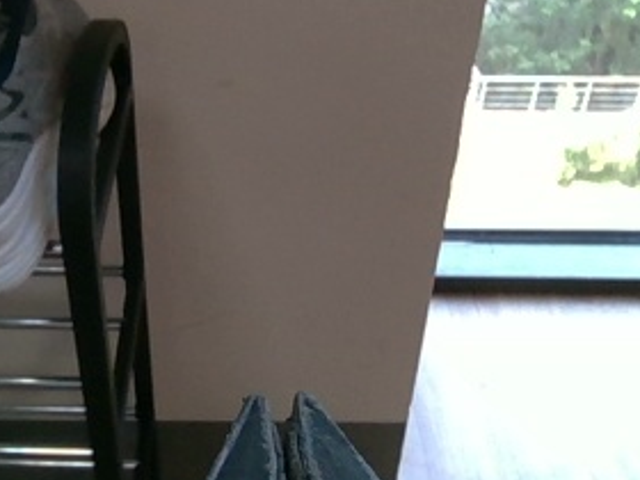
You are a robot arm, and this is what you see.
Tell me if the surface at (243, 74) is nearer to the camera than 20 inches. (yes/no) no
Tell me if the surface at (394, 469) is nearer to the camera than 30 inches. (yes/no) no
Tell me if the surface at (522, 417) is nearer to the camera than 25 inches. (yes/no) no
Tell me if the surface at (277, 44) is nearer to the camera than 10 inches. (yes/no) no
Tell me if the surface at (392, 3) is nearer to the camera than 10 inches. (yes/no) no
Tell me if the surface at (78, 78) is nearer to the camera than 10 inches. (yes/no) no
